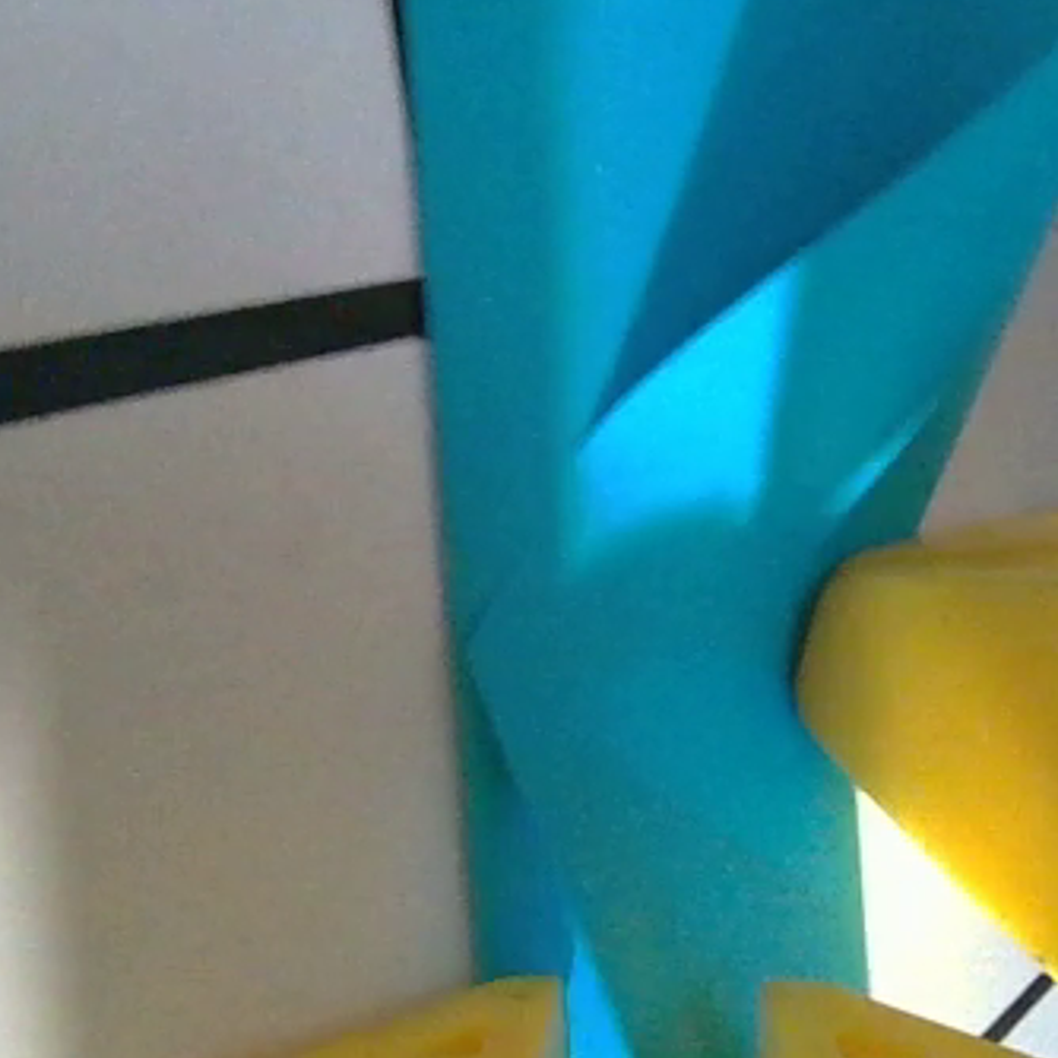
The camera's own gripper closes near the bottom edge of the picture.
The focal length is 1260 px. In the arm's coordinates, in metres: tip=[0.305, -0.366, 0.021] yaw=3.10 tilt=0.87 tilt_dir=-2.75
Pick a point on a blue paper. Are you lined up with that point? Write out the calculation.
Blue paper: at (755, 102)
Spot straight below the gripper: (591, 1009)
Gap right in the picture ≈ 0.017 m
Gap up in the picture ≈ 0.071 m
Picture right, in the arm's axes = (cos(yaw), sin(yaw)) = (cos(3.10), sin(3.10)) = (-0.999, 0.042)
Picture up, in the arm's axes = (-sin(yaw), cos(yaw)) = (-0.042, -0.999)
Move = gap right * picture right + gap up * picture up = 0.017 * (-0.999, 0.042) + 0.071 * (-0.042, -0.999) = (-0.020, -0.070) m
New position = tip + move = (0.305, -0.366) + (-0.020, -0.070) = (0.285, -0.436) m
Distance to move = sqrt((-0.020)^2 + (-0.070)^2) = 0.073 m
Lined up (within 0.02 m)? 0.073 >= 0.02, so no
